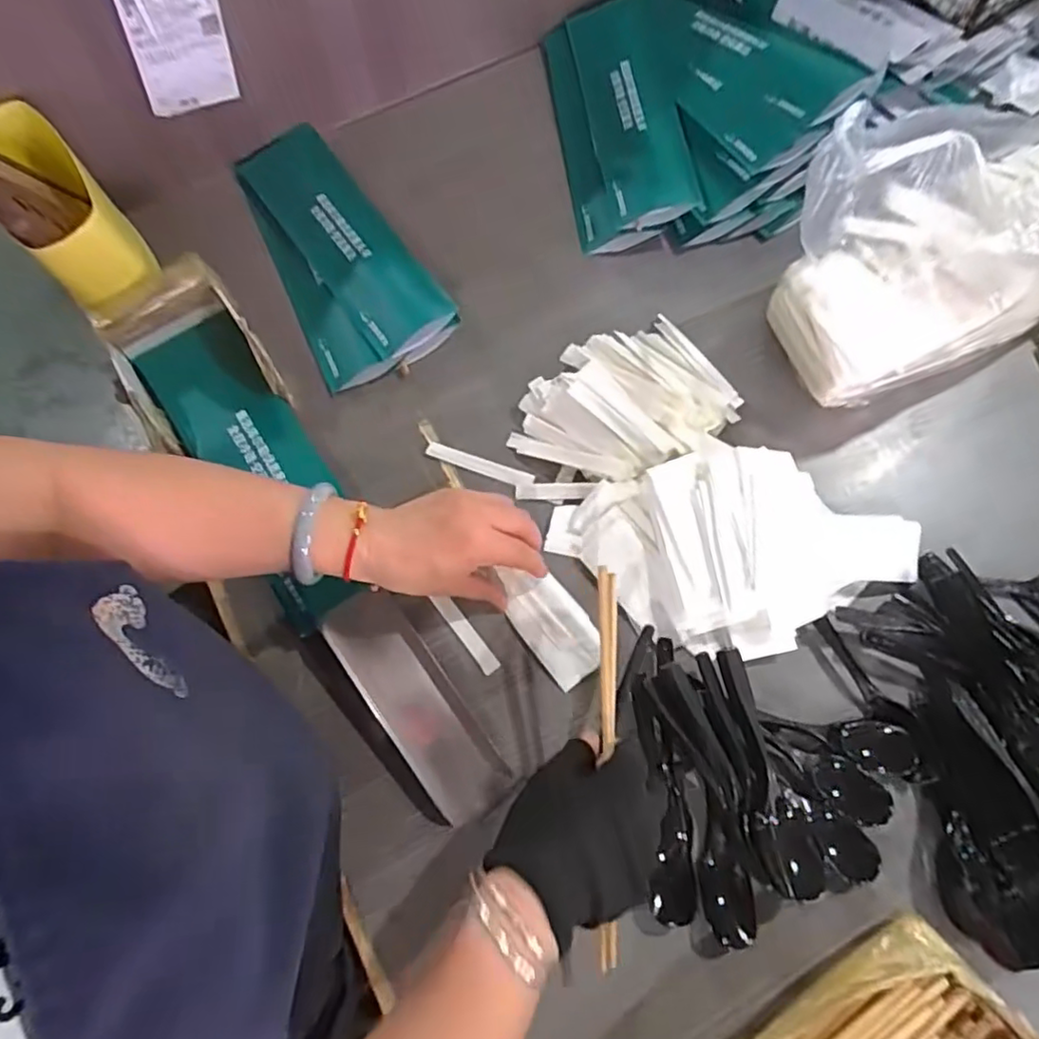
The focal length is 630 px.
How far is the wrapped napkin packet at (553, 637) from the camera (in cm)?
47.1
